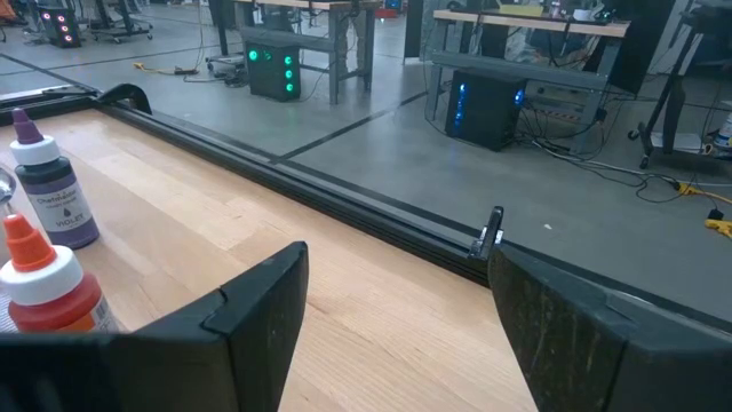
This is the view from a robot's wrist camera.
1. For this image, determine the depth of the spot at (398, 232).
It's 33.9 cm away.
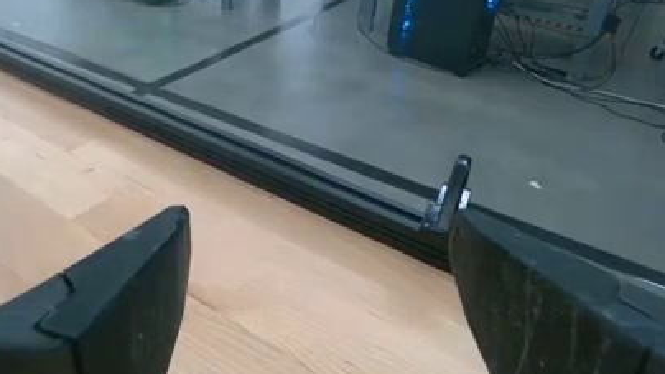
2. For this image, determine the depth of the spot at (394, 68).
It's 269.4 cm away.
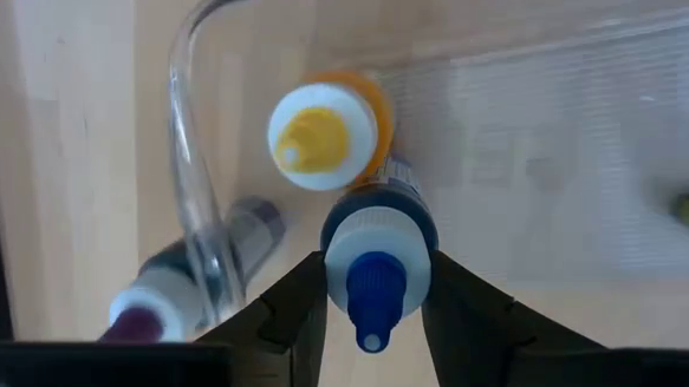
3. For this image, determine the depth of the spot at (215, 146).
It's 20.6 cm away.
